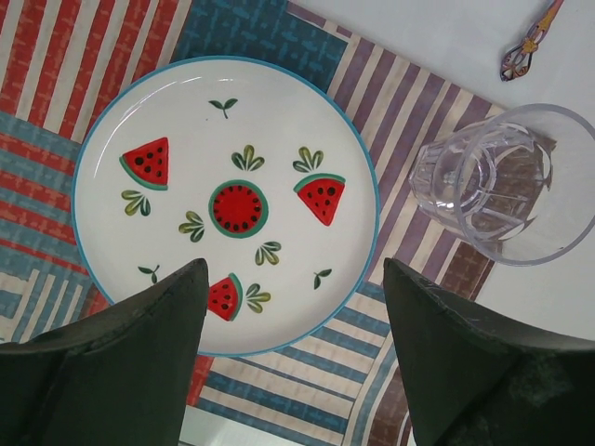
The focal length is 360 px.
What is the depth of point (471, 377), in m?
0.075
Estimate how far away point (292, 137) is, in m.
0.251
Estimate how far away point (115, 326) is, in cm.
8.1
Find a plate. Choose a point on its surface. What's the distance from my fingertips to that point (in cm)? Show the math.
Where the fingertips would meet: pixel (294, 268), depth ≈ 14.9 cm
Plate: pixel (224, 162), depth ≈ 25.2 cm
Forward = object depth - fingertip depth = 25.2 - 14.9 = 10.3 cm
Right of the fingertips ≈ -5.0 cm
Down from the fingertips ≈ -6.1 cm
Total distance = √(forward² + right² + down²) = √(10.3² + (-5.0)² + (-6.1)²) = 13.0 cm
